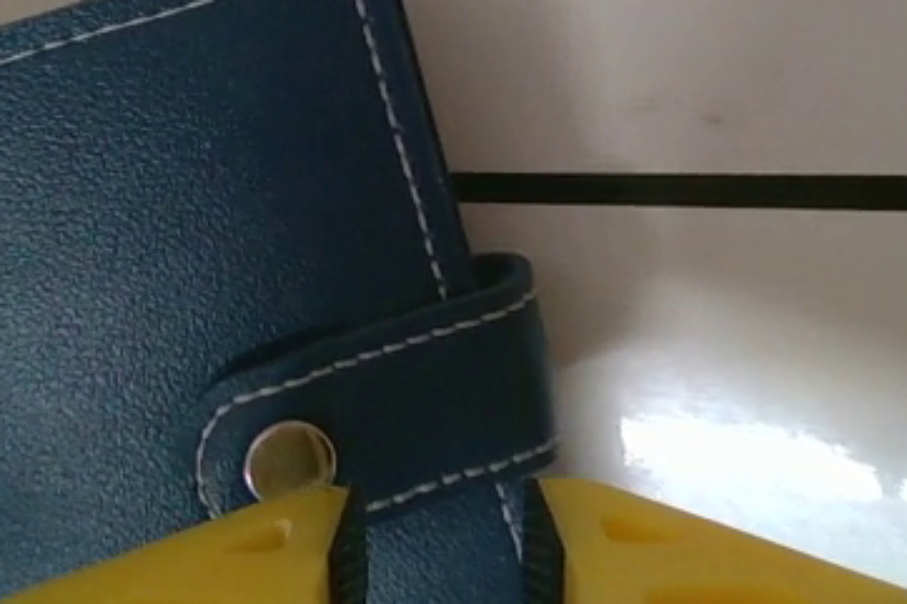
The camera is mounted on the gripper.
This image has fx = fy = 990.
Operator: To centre the metal snap in a zoomed-in view, which direction should the image itself be dragged, left or right?
Robot: right
Operator: If the camera pans left, will the metal snap drift toward the middle of the frame?
Robot: yes
Operator: Moving sideways at a steady speed, the navy-blue folding wallet would exit the picture quickest by heading which way, right or left?
Robot: left
